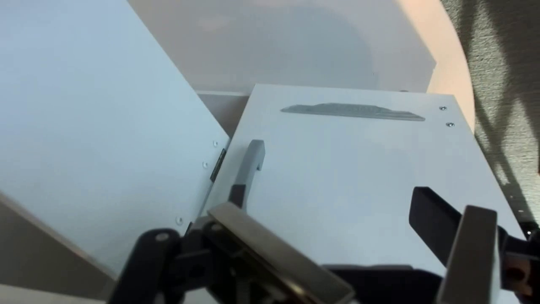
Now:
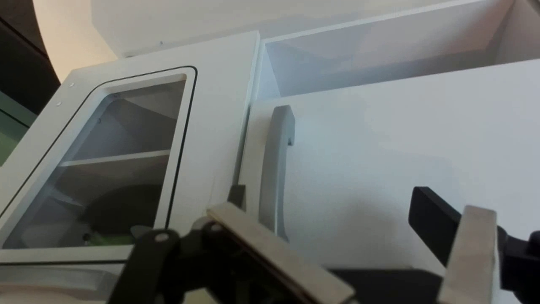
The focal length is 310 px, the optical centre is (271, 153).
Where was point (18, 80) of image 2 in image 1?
out of view
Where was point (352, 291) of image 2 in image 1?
on the gripper
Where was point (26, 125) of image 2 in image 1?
out of view
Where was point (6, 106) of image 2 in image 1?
out of view
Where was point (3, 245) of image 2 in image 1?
out of view
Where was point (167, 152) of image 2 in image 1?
out of view
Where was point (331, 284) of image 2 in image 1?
on the gripper
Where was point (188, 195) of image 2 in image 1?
out of view
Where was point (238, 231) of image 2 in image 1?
on the gripper
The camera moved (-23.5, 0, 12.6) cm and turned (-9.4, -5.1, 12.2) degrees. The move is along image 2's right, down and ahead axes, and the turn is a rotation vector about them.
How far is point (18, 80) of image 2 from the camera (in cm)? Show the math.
Same point in image 1: out of view, so can't triangulate
Depth ~ 149.2 cm
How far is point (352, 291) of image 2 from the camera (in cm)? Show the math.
Same point in image 1: it moves with the camera, so can't triangulate
Depth ~ 7.2 cm
